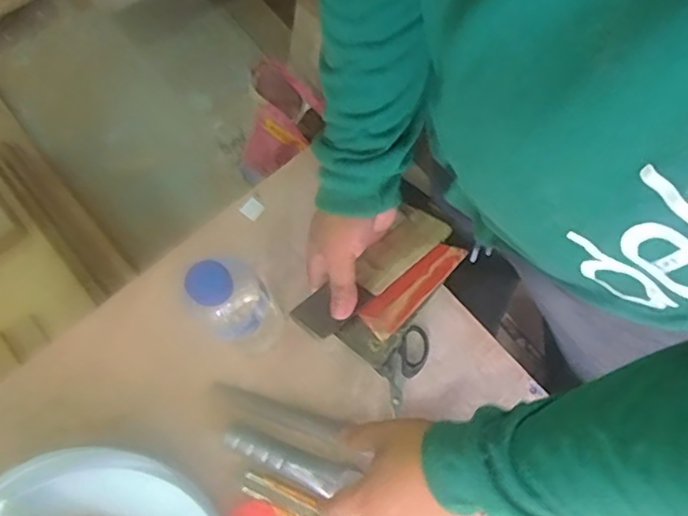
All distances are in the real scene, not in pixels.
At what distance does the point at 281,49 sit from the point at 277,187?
895 mm

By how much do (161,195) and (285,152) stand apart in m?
0.28

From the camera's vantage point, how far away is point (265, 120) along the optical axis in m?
1.07

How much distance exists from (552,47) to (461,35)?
0.06 metres

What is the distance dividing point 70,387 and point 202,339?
5.22 inches

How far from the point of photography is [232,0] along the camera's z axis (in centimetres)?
133.7

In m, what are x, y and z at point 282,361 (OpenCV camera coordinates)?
(-0.060, 0.102, 0.587)

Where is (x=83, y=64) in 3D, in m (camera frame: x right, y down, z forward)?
(-0.502, -0.376, 1.190)

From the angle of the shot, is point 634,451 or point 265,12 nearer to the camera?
point 634,451

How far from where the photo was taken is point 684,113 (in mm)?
211

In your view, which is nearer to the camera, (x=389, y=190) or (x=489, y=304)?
(x=389, y=190)

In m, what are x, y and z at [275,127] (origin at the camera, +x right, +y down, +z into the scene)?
(-0.120, -0.232, 1.070)

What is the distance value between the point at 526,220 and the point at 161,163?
102.8cm

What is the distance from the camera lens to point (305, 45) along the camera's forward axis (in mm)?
1167

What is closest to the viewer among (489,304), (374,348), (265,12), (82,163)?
(374,348)

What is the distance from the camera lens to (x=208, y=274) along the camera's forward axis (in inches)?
16.65

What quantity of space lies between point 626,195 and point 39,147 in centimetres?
114.0

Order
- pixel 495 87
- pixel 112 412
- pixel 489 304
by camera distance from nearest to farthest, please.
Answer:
pixel 495 87, pixel 112 412, pixel 489 304

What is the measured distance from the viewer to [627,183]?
0.837ft

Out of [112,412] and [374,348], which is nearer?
[374,348]

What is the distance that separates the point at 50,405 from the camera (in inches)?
22.71

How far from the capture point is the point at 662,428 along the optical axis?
0.30 m

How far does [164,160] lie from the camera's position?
4.060ft
